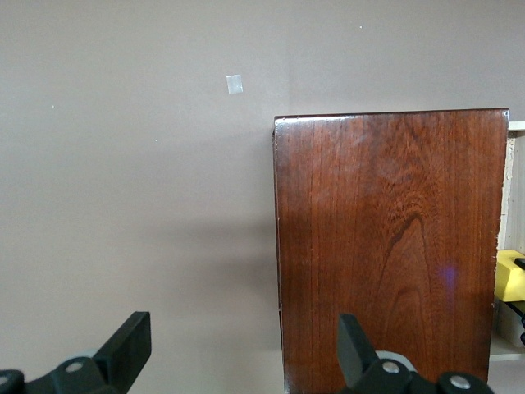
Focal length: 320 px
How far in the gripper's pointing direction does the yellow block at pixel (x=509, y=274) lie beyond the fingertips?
I'd say 10.4 in.
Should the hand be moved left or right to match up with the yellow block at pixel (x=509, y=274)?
Should be right.
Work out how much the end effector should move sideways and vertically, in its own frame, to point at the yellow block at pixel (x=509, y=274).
Shift 13.6 in right and 2.5 in down.
